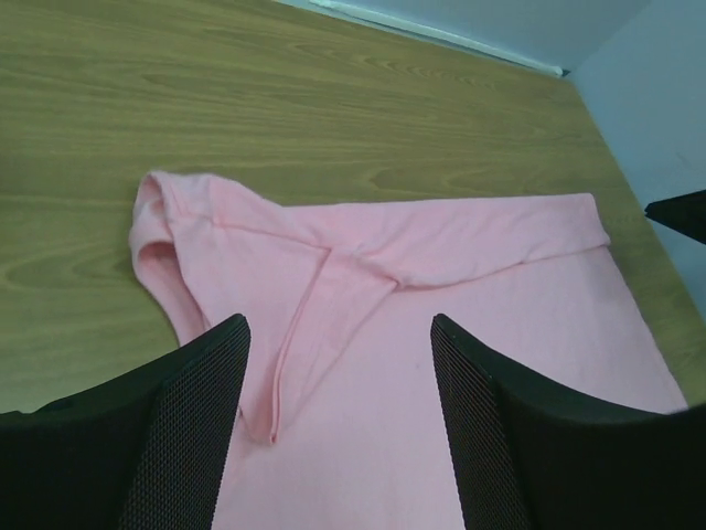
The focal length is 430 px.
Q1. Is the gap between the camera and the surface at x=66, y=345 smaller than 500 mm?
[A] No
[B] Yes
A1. B

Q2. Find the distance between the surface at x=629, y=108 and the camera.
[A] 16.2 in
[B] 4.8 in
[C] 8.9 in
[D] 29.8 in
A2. D

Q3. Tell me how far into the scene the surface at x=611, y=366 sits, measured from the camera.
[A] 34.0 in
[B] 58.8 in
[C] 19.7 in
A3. C

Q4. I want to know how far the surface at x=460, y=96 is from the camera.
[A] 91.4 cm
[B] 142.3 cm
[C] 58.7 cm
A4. C

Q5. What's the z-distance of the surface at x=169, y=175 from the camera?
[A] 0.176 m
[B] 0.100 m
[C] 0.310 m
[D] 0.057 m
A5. C

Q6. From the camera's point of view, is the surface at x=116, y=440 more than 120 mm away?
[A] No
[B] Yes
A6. A

